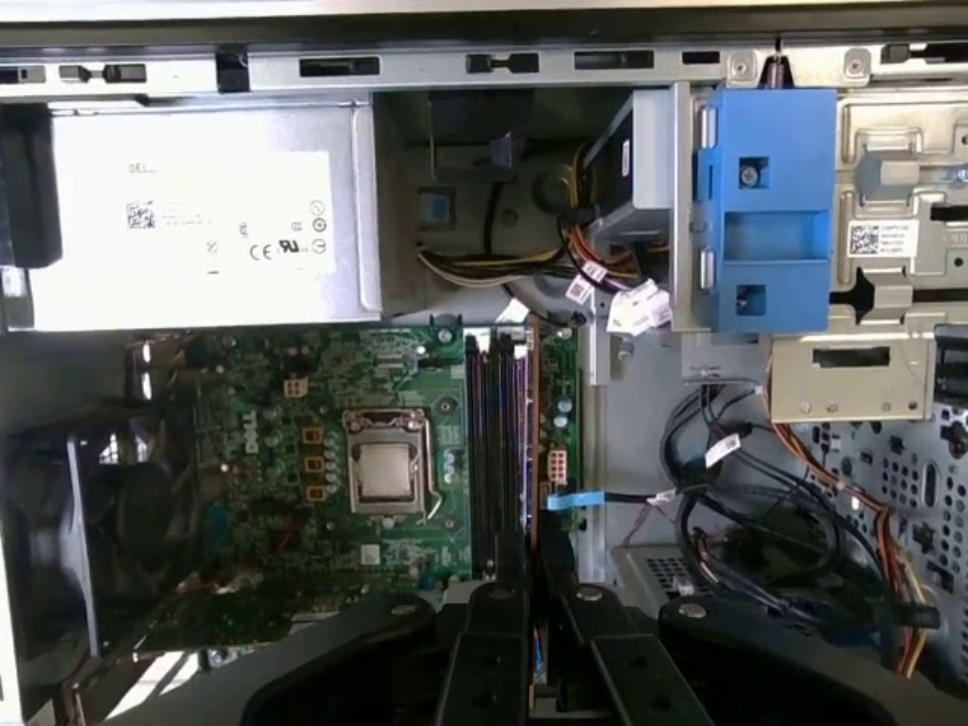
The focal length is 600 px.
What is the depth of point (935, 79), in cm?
20.6
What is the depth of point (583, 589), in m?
0.122
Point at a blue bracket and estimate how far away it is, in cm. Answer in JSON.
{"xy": [767, 174], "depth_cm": 20.2}
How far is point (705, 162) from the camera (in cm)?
20.7
